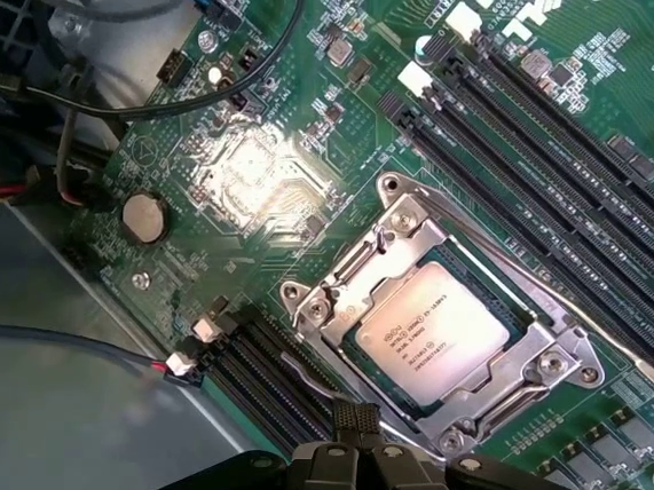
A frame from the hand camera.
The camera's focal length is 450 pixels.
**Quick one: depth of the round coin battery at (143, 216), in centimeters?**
Depth: 18.5 cm.

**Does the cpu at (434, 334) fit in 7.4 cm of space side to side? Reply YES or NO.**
YES

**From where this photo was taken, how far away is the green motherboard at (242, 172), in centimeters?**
Around 17.5 cm.

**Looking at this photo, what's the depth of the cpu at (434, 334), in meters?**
Somewhere near 0.157 m.

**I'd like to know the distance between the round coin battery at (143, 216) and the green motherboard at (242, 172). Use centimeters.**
Somewhere around 4.7 cm.

